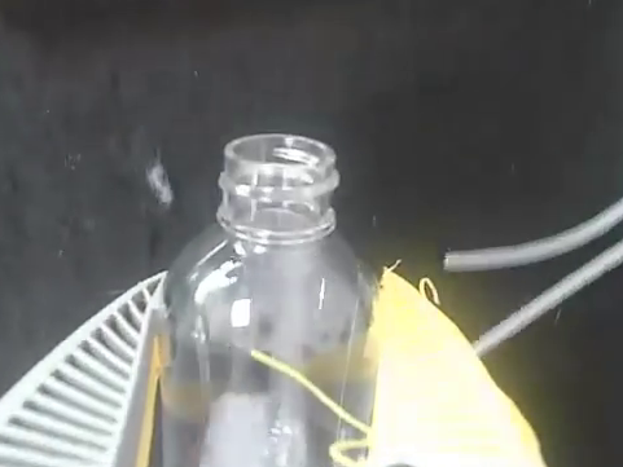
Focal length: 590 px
Operator: Can you tell how far the spot at (229,56) is from the camera? A rough figure will do.
Robot: It's about 8 inches away.
Operator: Can you tell if the spot at (112,446) is closer to the camera than the spot at (391,1)? Reply YES or NO.
Robot: YES
Operator: How far is the spot at (496,336) from me, looking through this camera? A rough figure will do.
Robot: About 8 inches from the camera.
Operator: the depth at the spot at (130,167)? A rough figure will do.
Robot: 8 inches or so.
Operator: How far off is the spot at (459,272) from whoever took this picture? A rough figure will do.
Robot: Depth: 8 inches.
Operator: What's the camera's distance to the spot at (311,20)? A rough figure will do.
Robot: Somewhere near 8 inches.
